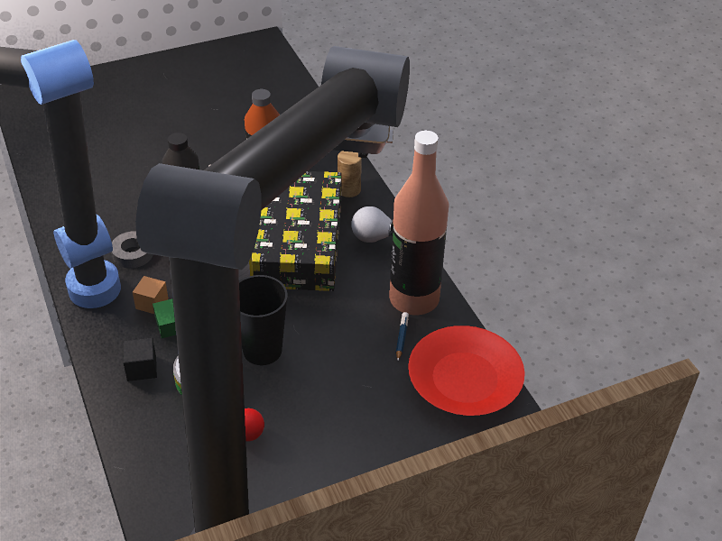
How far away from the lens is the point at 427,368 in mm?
1446

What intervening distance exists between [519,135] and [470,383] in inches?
73.19

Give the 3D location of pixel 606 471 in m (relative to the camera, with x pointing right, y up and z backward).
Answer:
(0.266, -0.218, -1.118)

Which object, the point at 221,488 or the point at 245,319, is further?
the point at 245,319

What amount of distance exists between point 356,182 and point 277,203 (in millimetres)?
153

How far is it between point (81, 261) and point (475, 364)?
1.896ft

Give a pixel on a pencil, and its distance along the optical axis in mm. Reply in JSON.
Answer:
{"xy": [402, 334], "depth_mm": 1489}

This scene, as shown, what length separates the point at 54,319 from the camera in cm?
237.5

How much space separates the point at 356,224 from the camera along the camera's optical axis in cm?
160.7

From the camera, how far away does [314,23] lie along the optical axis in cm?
360.7

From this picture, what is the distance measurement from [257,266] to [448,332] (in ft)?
0.98

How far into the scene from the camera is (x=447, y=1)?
12.235ft

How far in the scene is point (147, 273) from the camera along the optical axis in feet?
5.19

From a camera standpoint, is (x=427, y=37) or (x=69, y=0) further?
(x=427, y=37)

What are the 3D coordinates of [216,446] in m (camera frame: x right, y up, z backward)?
(-0.131, -0.160, -0.932)

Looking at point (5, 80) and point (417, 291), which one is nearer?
point (5, 80)

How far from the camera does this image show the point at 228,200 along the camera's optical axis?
0.77 metres

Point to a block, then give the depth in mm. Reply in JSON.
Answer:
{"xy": [149, 294], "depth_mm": 1502}

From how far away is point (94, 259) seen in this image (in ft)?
4.87
